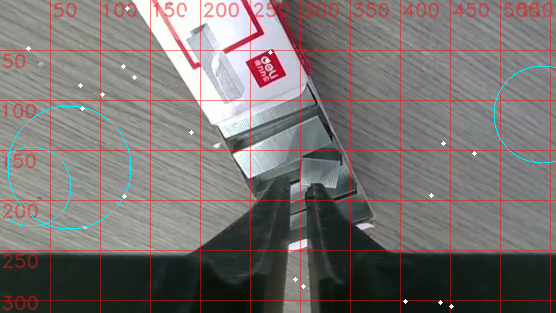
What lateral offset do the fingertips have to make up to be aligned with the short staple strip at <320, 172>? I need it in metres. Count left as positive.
-0.009
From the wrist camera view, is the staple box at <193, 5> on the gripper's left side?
yes
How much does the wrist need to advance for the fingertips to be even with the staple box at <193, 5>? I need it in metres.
0.030
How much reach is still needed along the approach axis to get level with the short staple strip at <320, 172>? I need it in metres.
0.008
